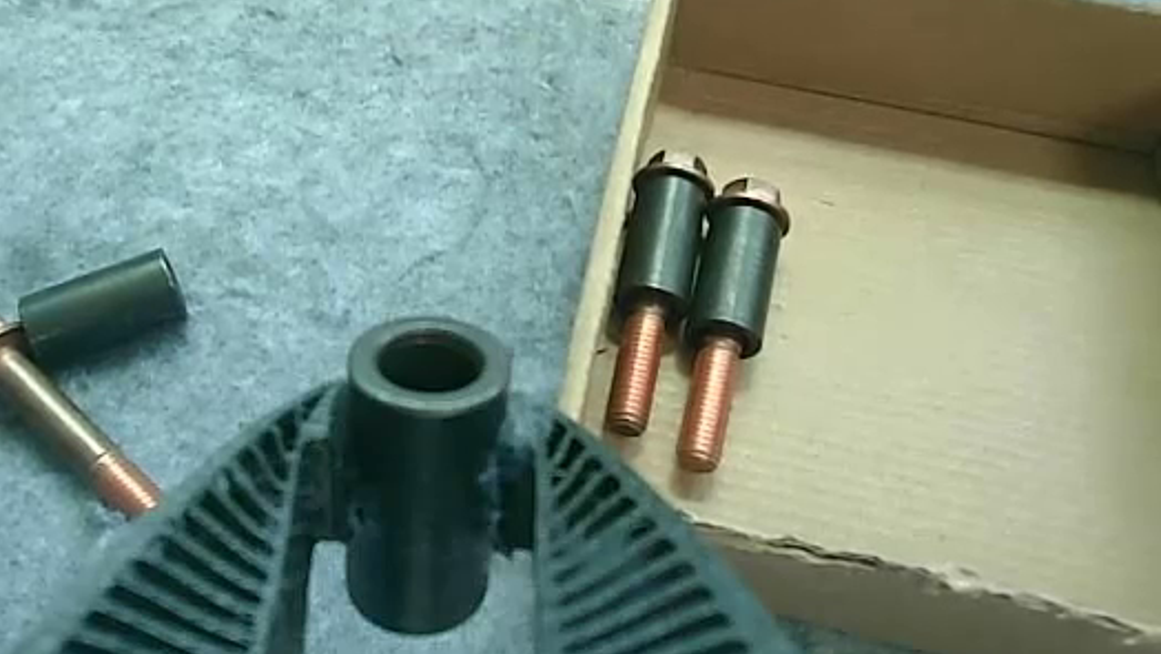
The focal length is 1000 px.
camera to the black cylindrical metal sleeve seen at (x=399, y=499) distance pls
Round it.
Answer:
11 centimetres.
What is the real-world size of the black cylindrical metal sleeve seen at (x=399, y=499) at its longest? Round it.
Answer:
4 centimetres.
